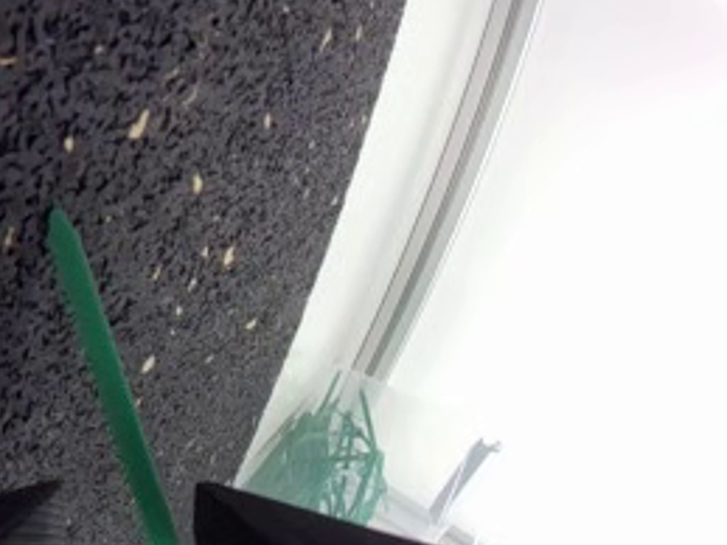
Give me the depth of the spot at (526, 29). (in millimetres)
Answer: 532 mm.
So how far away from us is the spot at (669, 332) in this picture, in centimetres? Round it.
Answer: 61 cm.
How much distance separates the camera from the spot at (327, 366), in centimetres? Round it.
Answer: 54 cm.
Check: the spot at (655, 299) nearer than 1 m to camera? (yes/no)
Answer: Yes.
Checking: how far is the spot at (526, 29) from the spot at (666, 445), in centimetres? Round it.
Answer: 45 cm.
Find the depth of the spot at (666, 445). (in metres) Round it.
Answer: 0.64 m.
